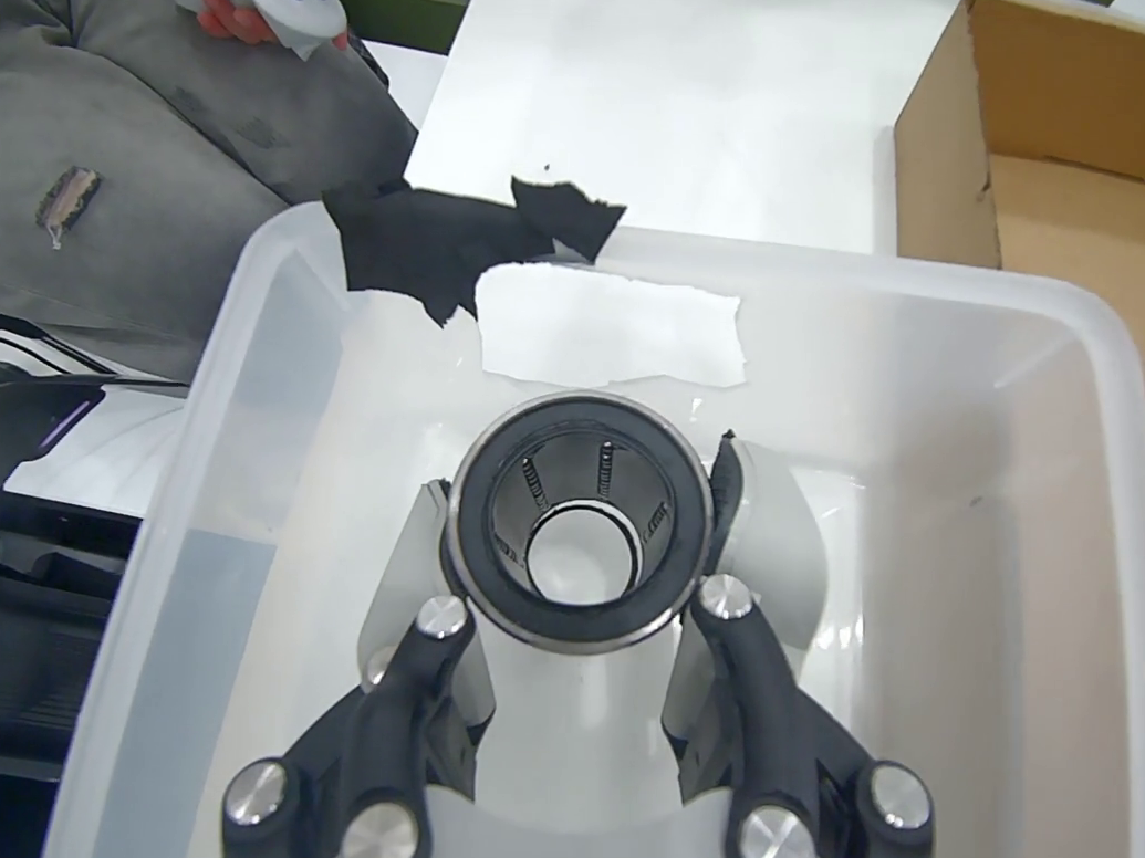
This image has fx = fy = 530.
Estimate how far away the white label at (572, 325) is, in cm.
14.5
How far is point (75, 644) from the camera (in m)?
0.45
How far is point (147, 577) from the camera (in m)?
0.10
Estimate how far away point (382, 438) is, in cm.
20.7
